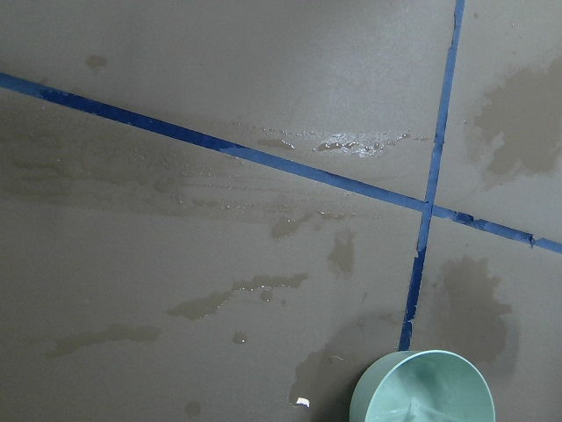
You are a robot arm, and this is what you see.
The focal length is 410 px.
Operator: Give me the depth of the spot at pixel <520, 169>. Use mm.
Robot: 407 mm
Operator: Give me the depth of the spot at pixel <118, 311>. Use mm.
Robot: 288 mm
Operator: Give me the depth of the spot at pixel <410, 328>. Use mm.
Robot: 358 mm
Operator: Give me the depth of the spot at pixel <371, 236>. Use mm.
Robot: 352 mm
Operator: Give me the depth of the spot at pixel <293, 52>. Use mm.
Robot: 342 mm
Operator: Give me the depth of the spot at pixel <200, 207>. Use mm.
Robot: 310 mm
